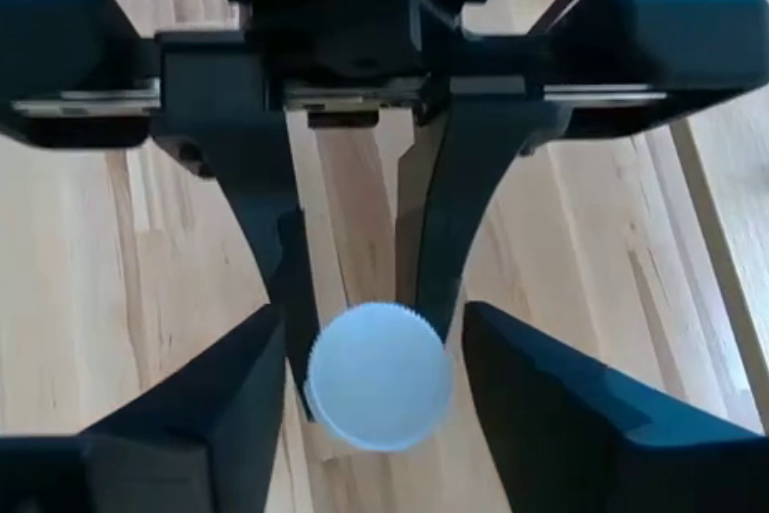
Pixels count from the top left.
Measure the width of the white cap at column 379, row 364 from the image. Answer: roughly 2.6cm
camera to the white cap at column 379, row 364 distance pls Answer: roughly 9.7cm
